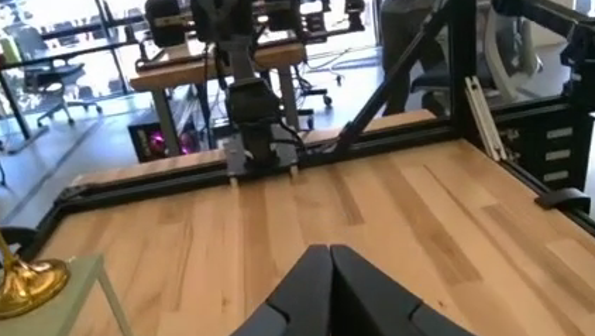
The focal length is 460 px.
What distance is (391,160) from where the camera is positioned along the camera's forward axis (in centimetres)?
82.0

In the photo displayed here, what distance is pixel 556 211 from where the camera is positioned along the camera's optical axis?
59.0 centimetres

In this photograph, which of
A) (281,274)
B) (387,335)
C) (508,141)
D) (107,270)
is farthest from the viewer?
(508,141)

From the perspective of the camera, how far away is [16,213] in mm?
2899

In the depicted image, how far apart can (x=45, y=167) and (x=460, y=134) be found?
364.2cm

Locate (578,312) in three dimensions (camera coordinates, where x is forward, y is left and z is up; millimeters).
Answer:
(431, -269, -138)

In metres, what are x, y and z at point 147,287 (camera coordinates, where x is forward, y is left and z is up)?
(0.588, 0.197, -0.157)

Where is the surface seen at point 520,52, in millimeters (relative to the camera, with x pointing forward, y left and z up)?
(2268, -1091, 559)

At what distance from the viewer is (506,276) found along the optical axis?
496 mm

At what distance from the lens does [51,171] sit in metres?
3.540

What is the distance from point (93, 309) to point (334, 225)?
0.338 meters

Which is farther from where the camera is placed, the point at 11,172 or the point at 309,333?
the point at 11,172

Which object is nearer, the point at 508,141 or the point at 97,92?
the point at 508,141

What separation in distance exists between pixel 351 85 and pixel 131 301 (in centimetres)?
367.6

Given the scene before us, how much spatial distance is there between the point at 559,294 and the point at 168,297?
17.29 inches

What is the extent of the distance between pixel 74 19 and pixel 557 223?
464.6 cm

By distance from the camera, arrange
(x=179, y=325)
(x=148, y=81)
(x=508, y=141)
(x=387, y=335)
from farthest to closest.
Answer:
1. (x=148, y=81)
2. (x=508, y=141)
3. (x=179, y=325)
4. (x=387, y=335)

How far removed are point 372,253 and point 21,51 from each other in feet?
15.320

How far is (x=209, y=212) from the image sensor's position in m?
0.757

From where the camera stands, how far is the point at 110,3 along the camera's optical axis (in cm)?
421.7

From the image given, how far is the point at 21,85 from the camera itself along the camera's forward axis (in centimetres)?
434.6

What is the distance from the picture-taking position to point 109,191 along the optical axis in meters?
0.869

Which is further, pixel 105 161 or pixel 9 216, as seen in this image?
pixel 105 161
